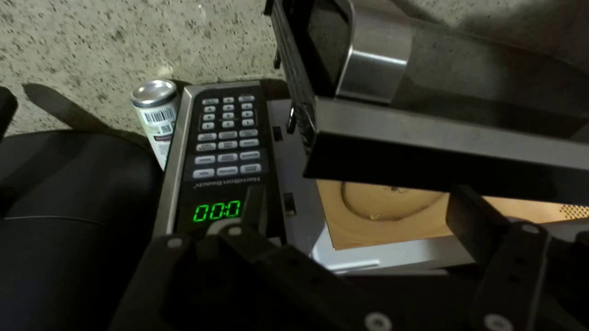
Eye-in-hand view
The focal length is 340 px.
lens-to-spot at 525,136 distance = 0.184 m
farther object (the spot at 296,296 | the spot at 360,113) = the spot at 360,113
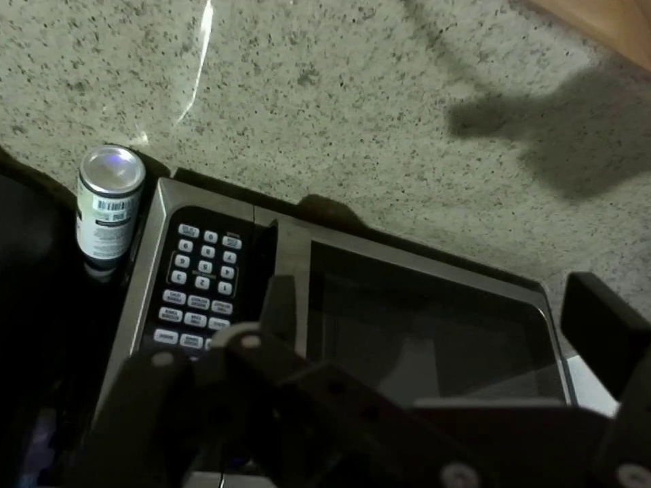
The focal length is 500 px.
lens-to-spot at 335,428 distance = 0.083 m
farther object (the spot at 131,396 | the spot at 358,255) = the spot at 358,255
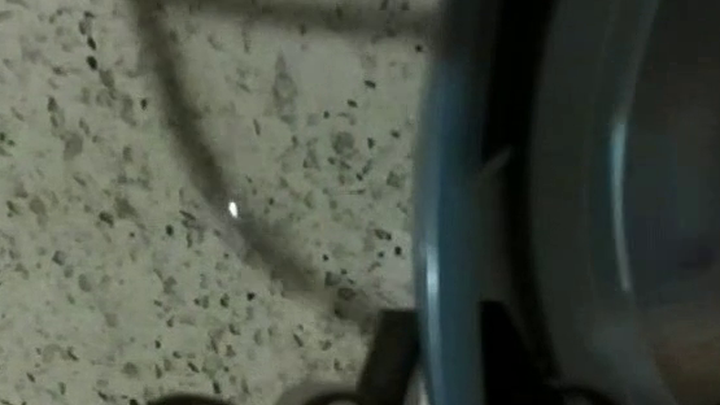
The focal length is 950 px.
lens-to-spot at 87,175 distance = 0.222 m
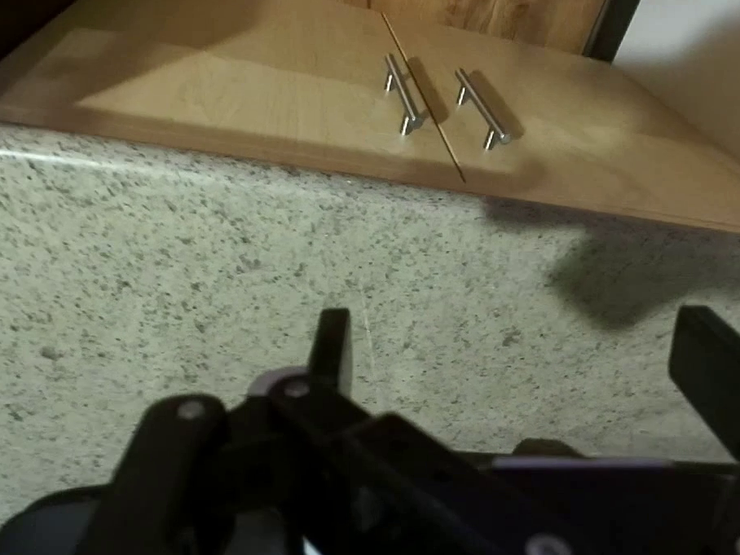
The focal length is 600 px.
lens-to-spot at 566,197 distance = 0.554 m
